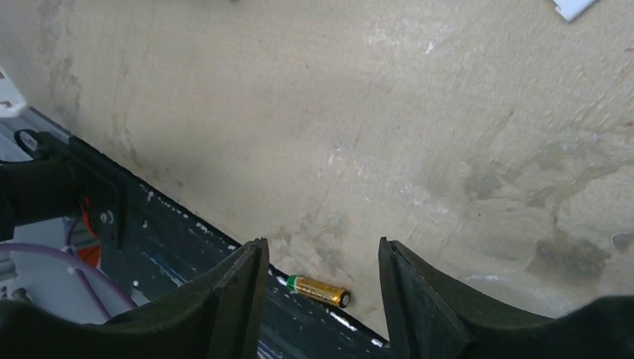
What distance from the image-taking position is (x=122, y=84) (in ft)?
1.144

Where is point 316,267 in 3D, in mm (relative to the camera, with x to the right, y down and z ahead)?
(0, 54, 241)

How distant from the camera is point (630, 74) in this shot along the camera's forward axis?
131mm

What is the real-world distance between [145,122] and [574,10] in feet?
1.035

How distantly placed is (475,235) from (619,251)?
0.177ft

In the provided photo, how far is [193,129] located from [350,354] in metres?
0.194

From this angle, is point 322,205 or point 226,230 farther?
point 226,230

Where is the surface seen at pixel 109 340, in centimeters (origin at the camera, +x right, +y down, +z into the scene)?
(-2.4, 1.8, 4.5)

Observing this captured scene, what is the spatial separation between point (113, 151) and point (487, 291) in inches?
14.05

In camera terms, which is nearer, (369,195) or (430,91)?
(430,91)

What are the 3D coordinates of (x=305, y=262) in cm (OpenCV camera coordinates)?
(-0.7, 5.3, 24.7)

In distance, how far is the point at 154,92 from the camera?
319 mm

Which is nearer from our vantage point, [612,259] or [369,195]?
[612,259]

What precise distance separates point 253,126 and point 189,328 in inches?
7.82

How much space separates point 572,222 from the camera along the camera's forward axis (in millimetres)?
150

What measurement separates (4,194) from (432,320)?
0.421 meters

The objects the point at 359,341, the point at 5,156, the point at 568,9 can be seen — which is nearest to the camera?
the point at 568,9

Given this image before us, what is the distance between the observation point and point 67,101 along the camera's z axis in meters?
0.430

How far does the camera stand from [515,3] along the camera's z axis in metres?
0.149

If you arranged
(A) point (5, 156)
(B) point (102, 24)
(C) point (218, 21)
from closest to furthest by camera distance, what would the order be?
(C) point (218, 21)
(B) point (102, 24)
(A) point (5, 156)

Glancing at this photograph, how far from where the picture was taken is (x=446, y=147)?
0.581ft

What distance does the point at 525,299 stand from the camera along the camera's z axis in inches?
6.57

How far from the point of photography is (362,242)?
0.216m
